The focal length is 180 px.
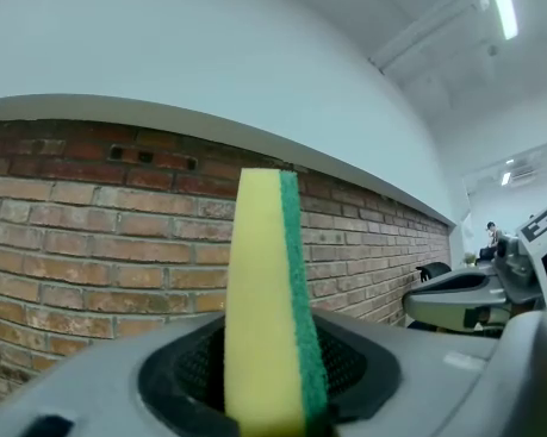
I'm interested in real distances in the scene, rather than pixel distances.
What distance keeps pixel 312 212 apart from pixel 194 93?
487 mm

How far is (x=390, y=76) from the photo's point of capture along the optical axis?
151.1cm

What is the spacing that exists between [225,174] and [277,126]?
7.25 inches

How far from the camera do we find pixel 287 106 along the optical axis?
0.463 m

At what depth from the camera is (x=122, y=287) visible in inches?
11.55

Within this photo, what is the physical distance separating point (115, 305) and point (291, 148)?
1.881ft

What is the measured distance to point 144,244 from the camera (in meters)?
0.339

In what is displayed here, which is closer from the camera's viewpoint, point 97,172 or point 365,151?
point 97,172

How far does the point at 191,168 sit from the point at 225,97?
0.196 meters

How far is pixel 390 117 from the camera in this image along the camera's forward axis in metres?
0.976

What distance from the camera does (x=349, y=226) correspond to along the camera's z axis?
27.84 inches

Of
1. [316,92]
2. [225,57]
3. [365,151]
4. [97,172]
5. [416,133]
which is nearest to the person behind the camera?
[97,172]

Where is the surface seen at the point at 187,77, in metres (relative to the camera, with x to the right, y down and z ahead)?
(-0.188, -0.321, 0.322)

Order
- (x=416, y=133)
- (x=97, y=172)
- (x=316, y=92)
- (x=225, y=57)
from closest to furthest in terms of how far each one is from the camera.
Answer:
(x=97, y=172) < (x=225, y=57) < (x=316, y=92) < (x=416, y=133)

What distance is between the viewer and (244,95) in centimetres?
39.3

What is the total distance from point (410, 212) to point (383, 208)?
0.454 meters

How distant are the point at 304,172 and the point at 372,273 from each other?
538mm

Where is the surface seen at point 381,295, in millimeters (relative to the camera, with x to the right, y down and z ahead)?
(522, 365, 755)

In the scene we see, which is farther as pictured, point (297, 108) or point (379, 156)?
point (379, 156)

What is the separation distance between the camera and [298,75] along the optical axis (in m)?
0.538

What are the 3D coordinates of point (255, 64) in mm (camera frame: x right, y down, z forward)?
(-46, -459, 442)

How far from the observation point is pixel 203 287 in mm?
385

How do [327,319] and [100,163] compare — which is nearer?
[327,319]
